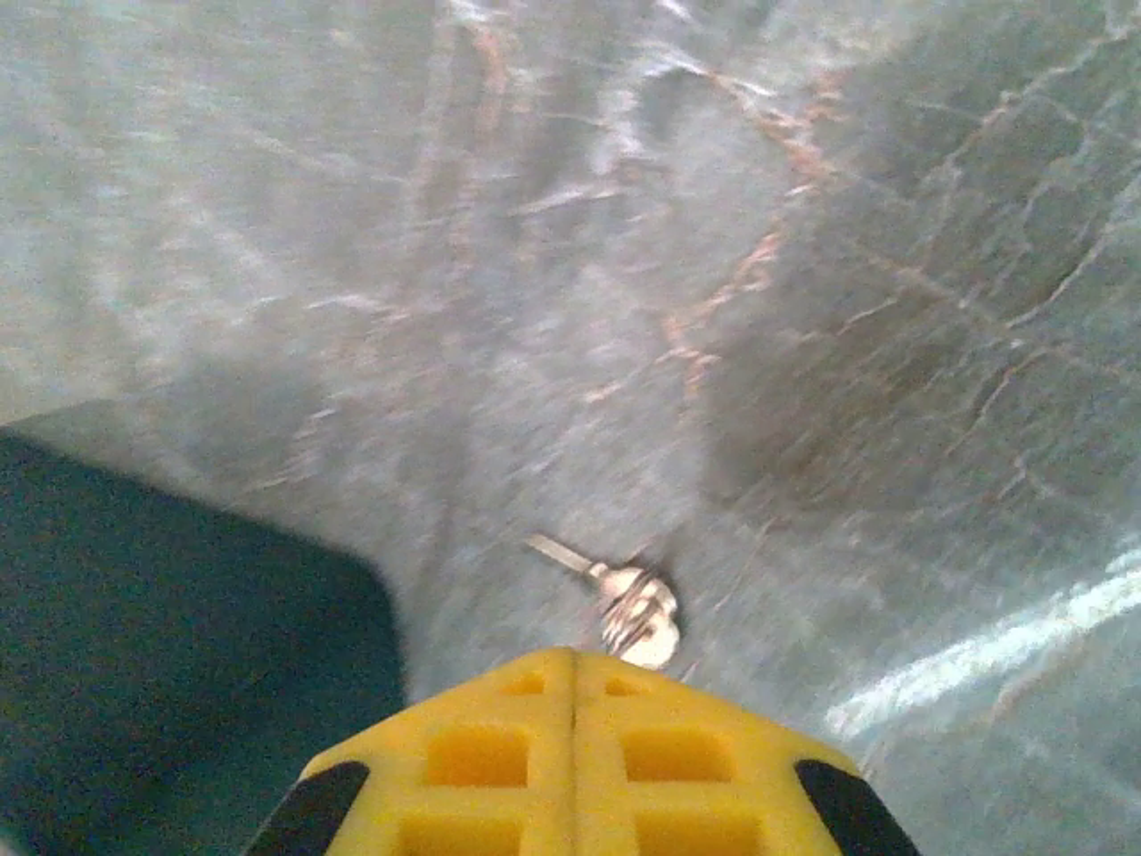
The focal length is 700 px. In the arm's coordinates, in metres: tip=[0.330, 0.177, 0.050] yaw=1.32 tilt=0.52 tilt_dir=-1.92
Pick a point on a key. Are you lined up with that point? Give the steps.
Key: pixel (632, 607)
Where the gripper would land: (672, 564)
Error right in the image ≈ -0.006 m
Error up in the image ≈ -0.011 m
Image right, in the arm's axes = (cos(yaw), sin(yaw)) = (cos(1.32), sin(1.32)) = (0.248, 0.969)
Image up, in the arm's axes = (-sin(yaw), cos(yaw)) = (-0.969, 0.248)
Move = error right * image right + error up * image up = -0.006 * (0.248, 0.969) + (-0.011) * (-0.969, 0.248) = (0.009, -0.009) m
Target = tip + move = (0.330, 0.177) + (0.009, -0.009) = (0.339, 0.168) m
Length of the move = sqrt(0.009^2 + (-0.009)^2) = 0.013 m
Lined up (within 0.02 m)? 0.013 < 0.02, so yes
